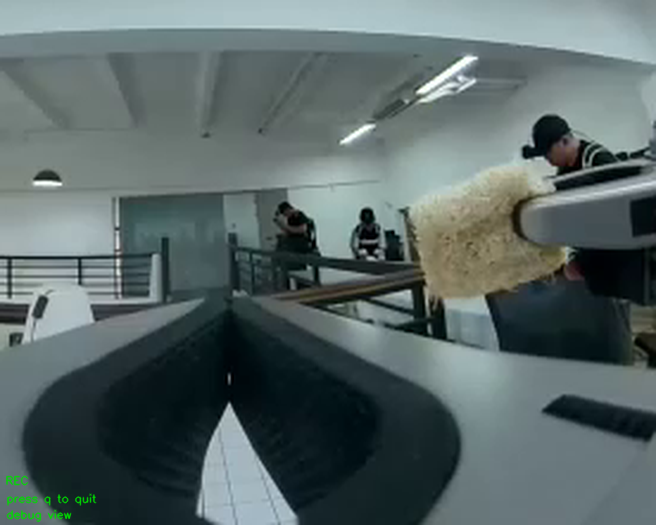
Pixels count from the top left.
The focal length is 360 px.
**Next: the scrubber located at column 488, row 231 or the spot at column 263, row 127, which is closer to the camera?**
scrubber located at column 488, row 231

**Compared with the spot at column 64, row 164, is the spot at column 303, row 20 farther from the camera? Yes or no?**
no

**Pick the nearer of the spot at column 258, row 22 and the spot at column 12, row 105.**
spot at column 258, row 22

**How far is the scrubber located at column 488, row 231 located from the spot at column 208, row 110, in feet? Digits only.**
18.1

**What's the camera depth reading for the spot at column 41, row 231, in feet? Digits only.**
15.9

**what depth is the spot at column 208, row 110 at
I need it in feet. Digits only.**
16.0

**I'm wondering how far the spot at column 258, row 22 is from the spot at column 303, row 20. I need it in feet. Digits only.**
0.7

